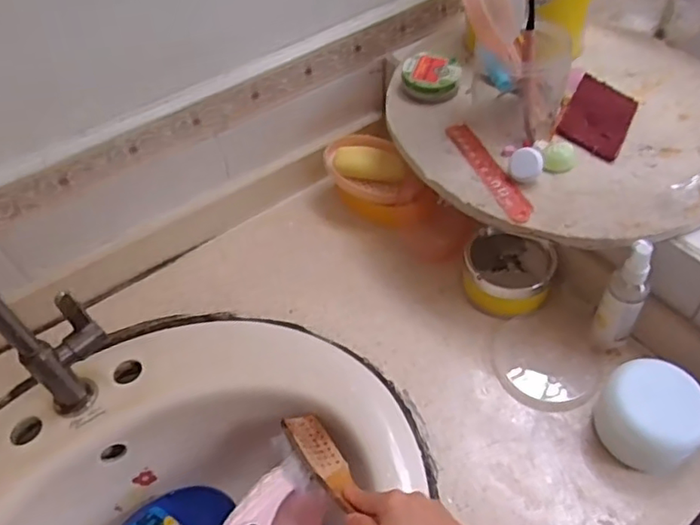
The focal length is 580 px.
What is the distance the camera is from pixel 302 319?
2.174 ft

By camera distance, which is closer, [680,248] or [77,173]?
[680,248]

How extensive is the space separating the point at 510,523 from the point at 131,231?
1.691 feet

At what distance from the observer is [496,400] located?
0.572 meters

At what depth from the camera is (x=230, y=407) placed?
2.023 ft

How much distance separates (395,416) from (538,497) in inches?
5.90

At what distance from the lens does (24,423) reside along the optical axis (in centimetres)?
59.7

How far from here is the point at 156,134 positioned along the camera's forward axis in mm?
656

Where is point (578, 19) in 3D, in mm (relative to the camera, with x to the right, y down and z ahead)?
(280, -297, 693)

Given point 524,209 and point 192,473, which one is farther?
point 192,473

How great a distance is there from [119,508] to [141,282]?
0.254m

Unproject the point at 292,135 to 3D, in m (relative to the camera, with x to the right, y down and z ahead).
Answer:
(-0.072, -0.163, 0.751)

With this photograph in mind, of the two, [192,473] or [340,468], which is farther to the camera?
[192,473]

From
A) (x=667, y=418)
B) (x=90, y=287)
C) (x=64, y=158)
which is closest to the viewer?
(x=667, y=418)

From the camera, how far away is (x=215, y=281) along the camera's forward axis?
2.338 ft

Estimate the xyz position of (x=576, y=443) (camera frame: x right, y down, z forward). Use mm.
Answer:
(215, 172, 537)

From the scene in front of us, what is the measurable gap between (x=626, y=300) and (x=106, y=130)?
556 mm

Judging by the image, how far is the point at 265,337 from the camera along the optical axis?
0.644 m

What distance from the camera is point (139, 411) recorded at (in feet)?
1.979

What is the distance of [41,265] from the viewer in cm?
65.5

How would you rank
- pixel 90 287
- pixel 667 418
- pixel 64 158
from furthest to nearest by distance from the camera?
pixel 90 287 > pixel 64 158 > pixel 667 418

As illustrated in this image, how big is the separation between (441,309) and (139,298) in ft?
1.162

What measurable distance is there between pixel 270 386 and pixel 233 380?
0.039m
